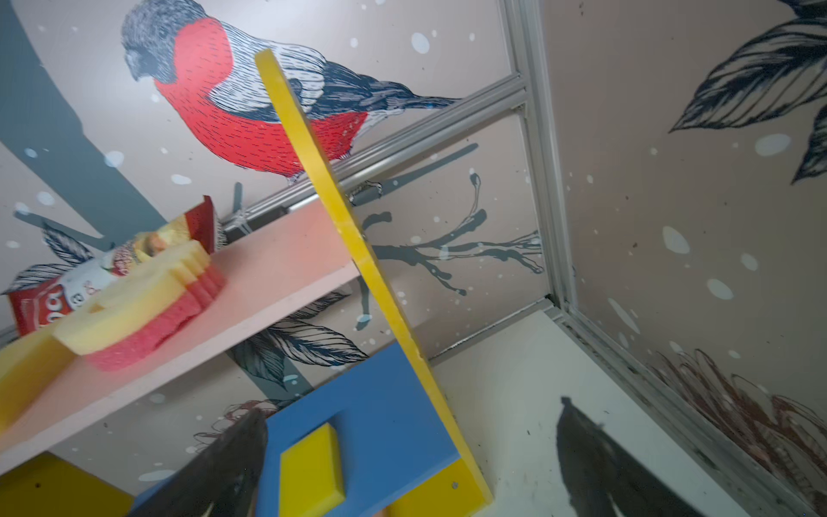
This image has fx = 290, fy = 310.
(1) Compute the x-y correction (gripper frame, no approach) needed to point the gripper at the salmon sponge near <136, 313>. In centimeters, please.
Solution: To line the gripper up with the salmon sponge near <136, 313> in its own frame, it should move 18.3cm to the left and 3.3cm down.
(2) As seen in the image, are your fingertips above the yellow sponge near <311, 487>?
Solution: Yes.
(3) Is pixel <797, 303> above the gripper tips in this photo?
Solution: Yes.
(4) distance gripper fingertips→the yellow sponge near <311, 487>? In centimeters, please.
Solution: The yellow sponge near <311, 487> is located 33.6cm from the end effector's fingertips.
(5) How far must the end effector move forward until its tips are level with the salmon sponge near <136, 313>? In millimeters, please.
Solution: Projected onto the approach axis, the distance from the fingertips to the salmon sponge near <136, 313> comes to 97mm.
